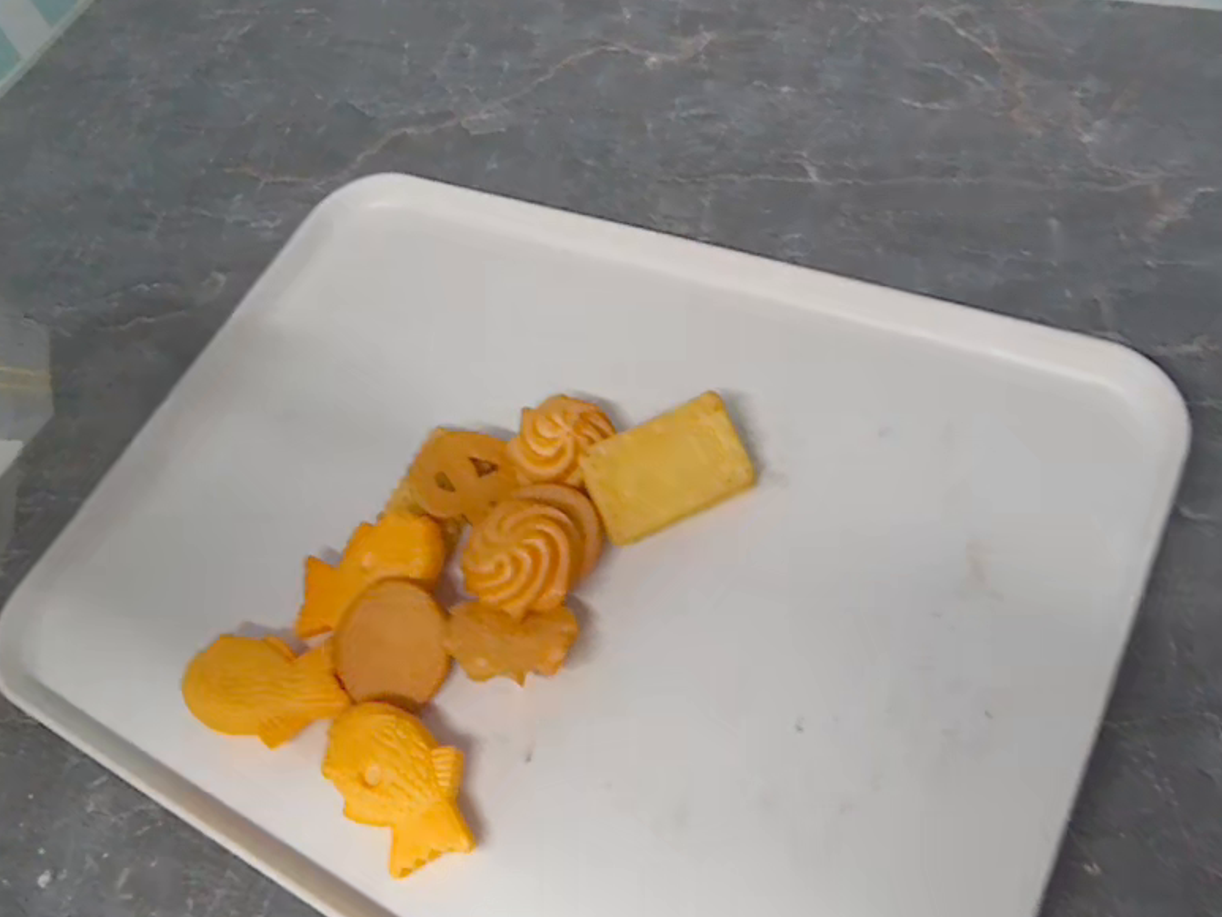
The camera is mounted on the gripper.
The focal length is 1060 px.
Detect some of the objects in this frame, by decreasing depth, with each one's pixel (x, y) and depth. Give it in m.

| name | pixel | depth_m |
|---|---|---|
| orange spiral cookie | [550, 438] | 0.391 |
| yellow rectangular cracker | [653, 475] | 0.379 |
| orange fish-shaped toy | [413, 547] | 0.379 |
| orange fish-shaped toy | [269, 691] | 0.368 |
| round orange cookie | [389, 642] | 0.368 |
| orange spiral cookie | [525, 554] | 0.356 |
| orange fish-shaped toy | [386, 766] | 0.344 |

